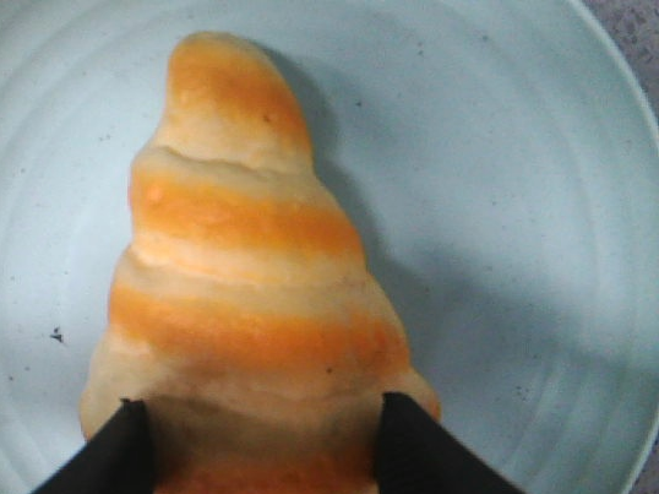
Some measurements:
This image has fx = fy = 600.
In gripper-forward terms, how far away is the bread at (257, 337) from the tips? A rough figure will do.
1 centimeter or so.
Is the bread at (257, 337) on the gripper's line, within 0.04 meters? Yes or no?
Yes
